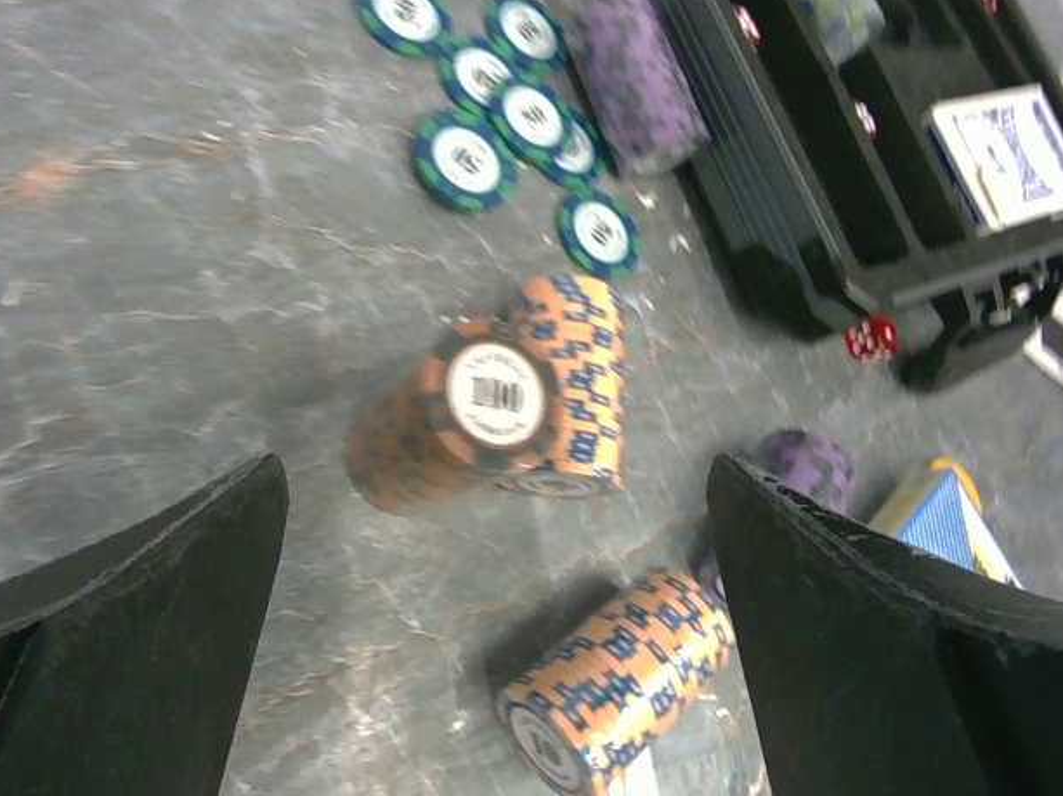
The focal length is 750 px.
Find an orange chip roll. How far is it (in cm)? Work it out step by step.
Location: (599, 699)
Edge pixels: (579, 628), (663, 730)
Apparent span = √((663 - 579)² + (730 - 628)²) = 132 px
Physical span ≈ 3.7 cm
Depth = focal length × physical span / apparent span = 750 × 3.7 / 132 = 21.0 cm
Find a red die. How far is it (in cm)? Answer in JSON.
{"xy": [874, 344], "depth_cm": 36.8}
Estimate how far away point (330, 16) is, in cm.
27.8
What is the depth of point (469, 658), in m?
0.23
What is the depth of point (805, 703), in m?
0.10
